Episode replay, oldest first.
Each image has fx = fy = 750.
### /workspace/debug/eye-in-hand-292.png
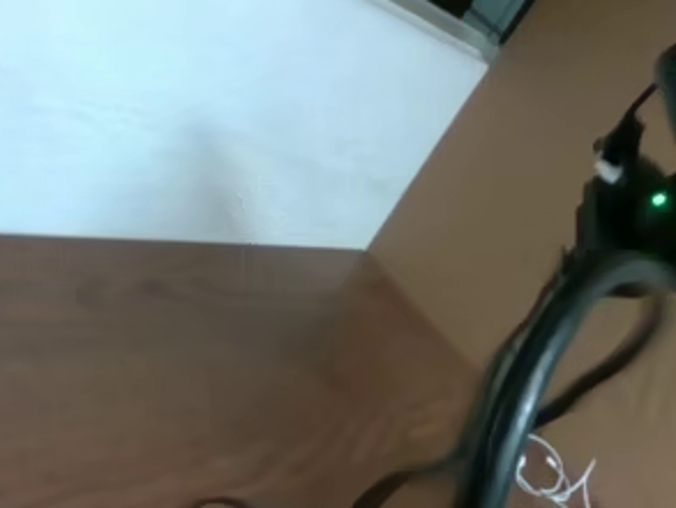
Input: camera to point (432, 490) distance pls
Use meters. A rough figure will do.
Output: 0.81
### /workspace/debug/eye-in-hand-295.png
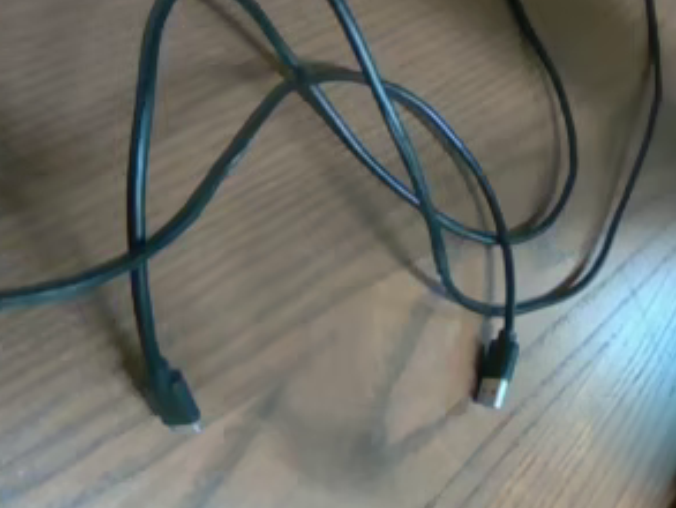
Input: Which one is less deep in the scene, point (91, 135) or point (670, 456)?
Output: point (91, 135)
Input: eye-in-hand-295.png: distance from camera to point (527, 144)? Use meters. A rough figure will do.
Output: 0.38
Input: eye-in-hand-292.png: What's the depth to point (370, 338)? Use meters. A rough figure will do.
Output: 1.02
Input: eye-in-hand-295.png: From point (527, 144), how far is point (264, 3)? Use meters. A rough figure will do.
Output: 0.15
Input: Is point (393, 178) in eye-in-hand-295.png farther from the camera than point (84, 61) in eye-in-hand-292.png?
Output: no
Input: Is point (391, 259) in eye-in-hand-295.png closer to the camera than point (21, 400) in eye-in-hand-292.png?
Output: yes
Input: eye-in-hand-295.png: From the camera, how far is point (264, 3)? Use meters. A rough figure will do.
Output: 0.30
